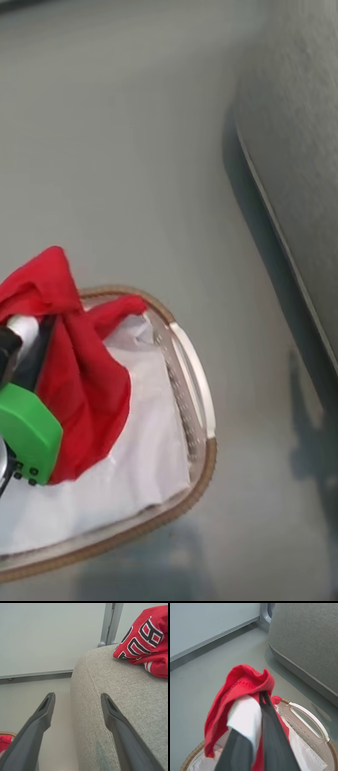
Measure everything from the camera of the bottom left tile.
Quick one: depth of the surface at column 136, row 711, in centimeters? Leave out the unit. 18
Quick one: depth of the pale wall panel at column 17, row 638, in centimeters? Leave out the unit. 50
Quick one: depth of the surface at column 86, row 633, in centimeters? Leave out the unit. 56
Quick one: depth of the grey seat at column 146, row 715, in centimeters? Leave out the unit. 17
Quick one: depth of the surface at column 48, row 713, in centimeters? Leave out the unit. 8
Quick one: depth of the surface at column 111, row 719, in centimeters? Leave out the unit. 8
